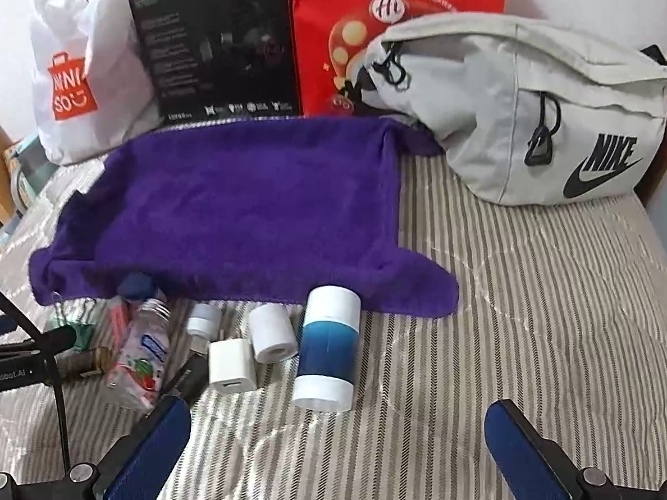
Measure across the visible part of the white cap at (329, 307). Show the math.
Real span ≈ 3.4 cm
Opposite edges: (306, 305), (359, 310)
Apparent span = √((359 − 306)² + (310 − 305)²) = 53 px
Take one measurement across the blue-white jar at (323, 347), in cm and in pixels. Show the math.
Real span ≈ 3.4 cm
Opposite edges: (300, 345), (356, 352)
Apparent span = √((356 − 300)² + (352 − 345)²) = 56 px
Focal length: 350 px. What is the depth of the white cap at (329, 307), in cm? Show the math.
Distance = focal length × real span / apparent span = 350 × 3.4 / 53 = 22.5 cm
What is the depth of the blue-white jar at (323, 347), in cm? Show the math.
Distance = focal length × real span / apparent span = 350 × 3.4 / 56 = 21.2 cm
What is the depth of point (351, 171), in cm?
33.0
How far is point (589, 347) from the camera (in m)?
0.224
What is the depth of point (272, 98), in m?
0.387
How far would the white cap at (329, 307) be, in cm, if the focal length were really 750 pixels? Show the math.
Distance = focal length × real span / apparent span = 750 × 3.4 / 53 = 48.1 cm
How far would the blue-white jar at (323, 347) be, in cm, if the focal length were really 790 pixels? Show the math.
Distance = focal length × real span / apparent span = 790 × 3.4 / 56 = 48.0 cm
